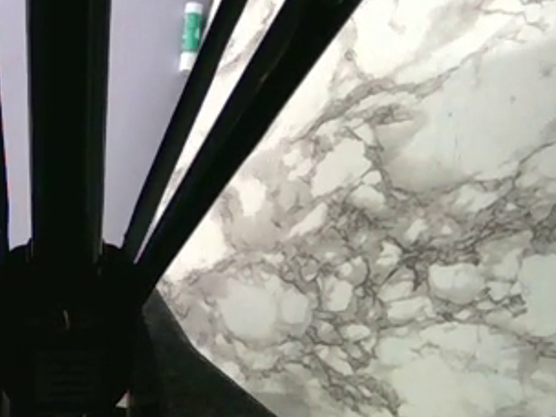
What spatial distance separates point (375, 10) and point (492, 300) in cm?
26.3

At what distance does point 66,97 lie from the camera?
0.328 feet

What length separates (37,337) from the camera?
121 millimetres

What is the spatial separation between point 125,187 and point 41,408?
0.724 m

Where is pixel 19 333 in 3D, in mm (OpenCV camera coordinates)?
(-41, 20, 120)

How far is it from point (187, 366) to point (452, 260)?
1.274ft

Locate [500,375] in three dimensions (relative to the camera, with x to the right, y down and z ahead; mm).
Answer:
(105, 82, 423)

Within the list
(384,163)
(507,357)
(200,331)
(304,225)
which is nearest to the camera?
(507,357)

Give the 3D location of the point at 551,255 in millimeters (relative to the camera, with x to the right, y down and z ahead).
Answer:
(129, 23, 426)

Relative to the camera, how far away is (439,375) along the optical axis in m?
0.451

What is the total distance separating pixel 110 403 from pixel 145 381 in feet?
0.130

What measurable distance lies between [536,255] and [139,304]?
343 mm

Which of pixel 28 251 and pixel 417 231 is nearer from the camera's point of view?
pixel 28 251

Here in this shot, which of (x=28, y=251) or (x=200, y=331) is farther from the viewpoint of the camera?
(x=200, y=331)

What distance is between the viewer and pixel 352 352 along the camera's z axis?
0.508 m

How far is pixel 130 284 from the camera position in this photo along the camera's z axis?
0.121 meters

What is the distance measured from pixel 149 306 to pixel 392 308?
0.382m

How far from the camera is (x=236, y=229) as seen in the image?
0.662 m

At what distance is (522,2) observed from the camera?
0.503m

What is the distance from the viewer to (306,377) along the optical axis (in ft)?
1.743

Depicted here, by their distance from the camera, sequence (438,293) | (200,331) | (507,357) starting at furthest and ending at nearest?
(200,331) → (438,293) → (507,357)

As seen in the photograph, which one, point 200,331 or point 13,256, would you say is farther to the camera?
point 200,331

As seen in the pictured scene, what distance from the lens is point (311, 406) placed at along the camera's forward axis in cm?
51.8
